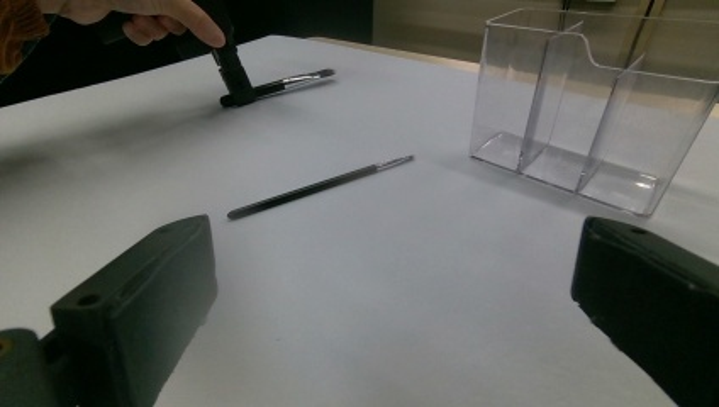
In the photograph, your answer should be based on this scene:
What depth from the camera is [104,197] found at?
282 mm

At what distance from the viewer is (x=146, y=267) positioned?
6.2 centimetres

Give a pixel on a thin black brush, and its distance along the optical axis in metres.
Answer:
[317,185], 0.270 metres

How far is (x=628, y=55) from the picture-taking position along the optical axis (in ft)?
0.789

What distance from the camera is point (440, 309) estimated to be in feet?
0.603

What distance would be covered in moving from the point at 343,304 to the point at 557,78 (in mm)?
184

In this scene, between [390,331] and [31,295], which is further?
[31,295]

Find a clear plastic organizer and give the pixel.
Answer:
(594, 102)

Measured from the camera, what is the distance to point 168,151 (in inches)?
13.22

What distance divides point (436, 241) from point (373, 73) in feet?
1.018

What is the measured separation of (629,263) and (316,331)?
0.139m

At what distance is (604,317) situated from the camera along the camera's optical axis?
80mm

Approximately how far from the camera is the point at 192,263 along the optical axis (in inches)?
2.88

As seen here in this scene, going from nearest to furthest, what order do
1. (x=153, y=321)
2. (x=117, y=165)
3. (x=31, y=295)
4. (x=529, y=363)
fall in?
(x=153, y=321) < (x=529, y=363) < (x=31, y=295) < (x=117, y=165)

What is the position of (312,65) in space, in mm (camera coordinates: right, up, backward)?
(-64, 191, -513)

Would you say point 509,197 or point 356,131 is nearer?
point 509,197

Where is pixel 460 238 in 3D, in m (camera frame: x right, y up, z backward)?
(0.062, -0.022, -0.224)

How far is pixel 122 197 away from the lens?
281mm

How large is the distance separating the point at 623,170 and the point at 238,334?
0.781 feet
